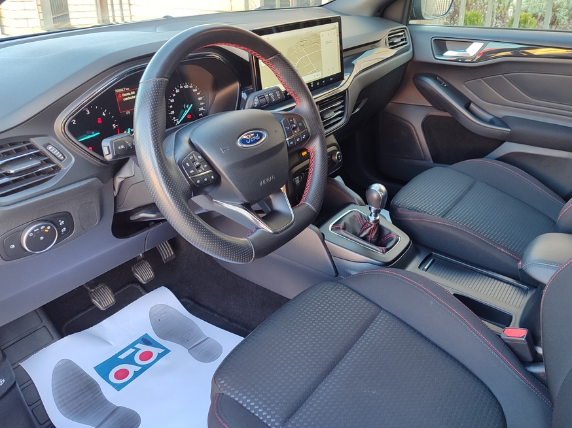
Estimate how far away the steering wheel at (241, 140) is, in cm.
76.6
